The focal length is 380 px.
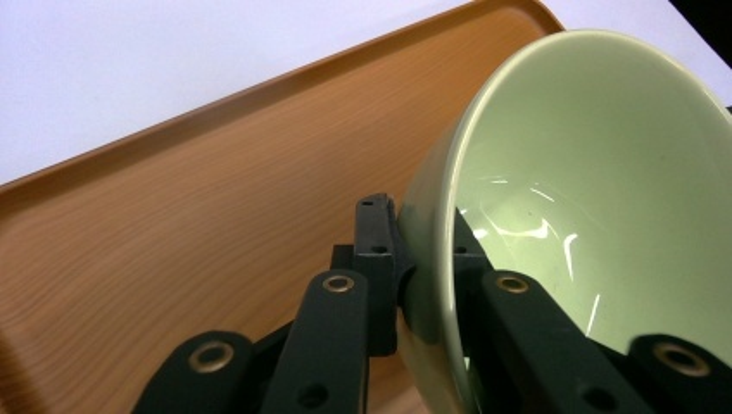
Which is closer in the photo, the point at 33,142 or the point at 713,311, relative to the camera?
the point at 713,311

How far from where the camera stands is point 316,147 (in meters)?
0.203

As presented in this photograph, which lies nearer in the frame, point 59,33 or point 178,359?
point 178,359

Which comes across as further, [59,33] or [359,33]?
[359,33]

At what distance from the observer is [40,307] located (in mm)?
142

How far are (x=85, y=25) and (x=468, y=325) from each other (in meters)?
0.226

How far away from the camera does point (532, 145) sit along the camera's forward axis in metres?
0.155

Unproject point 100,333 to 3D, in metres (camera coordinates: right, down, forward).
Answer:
(-0.104, 0.050, 0.146)

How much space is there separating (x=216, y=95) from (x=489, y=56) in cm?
19.1

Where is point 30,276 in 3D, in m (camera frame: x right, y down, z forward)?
(-0.130, 0.027, 0.144)

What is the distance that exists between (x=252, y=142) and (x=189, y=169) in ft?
0.111

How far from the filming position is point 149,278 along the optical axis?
157 millimetres

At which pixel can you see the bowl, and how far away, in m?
[596, 190], 0.162 m

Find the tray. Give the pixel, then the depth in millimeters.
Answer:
(190, 225), 169 millimeters

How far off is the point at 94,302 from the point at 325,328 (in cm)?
13.6

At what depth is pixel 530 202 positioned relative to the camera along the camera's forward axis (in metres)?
0.167

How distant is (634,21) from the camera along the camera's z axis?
356 millimetres

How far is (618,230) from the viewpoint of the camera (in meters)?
0.161

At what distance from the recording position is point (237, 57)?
20.6 centimetres
